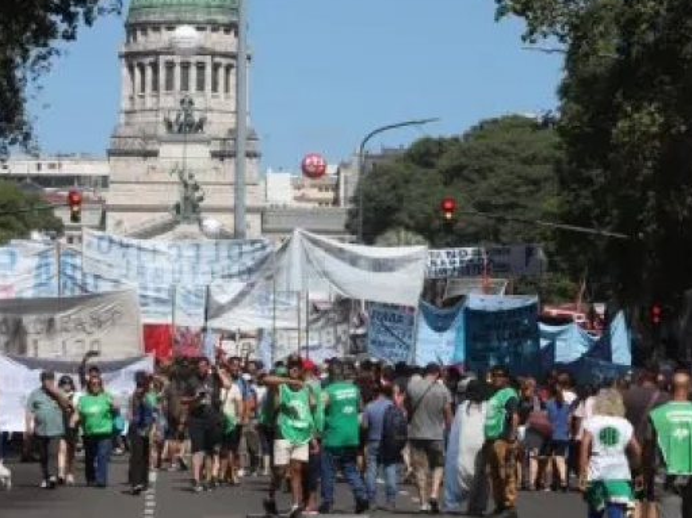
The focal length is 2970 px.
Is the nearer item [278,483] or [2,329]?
[278,483]

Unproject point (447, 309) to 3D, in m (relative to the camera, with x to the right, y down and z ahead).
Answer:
(1.90, 0.94, 55.59)

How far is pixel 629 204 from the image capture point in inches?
2852

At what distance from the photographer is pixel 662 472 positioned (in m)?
21.2

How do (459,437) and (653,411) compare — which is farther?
(459,437)

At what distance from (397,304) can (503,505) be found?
90.3ft

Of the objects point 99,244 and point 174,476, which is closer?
point 174,476

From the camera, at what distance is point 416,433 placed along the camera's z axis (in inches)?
1238

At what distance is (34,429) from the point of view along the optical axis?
35967 mm

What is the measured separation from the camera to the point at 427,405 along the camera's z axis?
3129 cm

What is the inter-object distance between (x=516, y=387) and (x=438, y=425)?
7.84 m

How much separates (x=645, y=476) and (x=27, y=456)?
2634 centimetres

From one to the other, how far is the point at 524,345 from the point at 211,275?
35.5 ft

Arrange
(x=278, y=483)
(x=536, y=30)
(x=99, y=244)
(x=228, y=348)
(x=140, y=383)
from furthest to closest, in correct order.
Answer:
(x=228, y=348)
(x=99, y=244)
(x=536, y=30)
(x=140, y=383)
(x=278, y=483)

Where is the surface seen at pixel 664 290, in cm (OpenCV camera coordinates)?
(765, 75, 7143)

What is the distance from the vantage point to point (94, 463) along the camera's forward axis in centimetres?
3690

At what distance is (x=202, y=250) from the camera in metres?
60.2

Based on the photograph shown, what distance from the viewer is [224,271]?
58.8 meters

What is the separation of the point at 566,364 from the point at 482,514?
23829mm

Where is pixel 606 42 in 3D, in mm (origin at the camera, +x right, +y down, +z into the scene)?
(6017, -5014, 68818)

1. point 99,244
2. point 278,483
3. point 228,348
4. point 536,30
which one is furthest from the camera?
point 228,348

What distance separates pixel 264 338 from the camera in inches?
2468

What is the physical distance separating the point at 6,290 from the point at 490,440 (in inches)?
1243
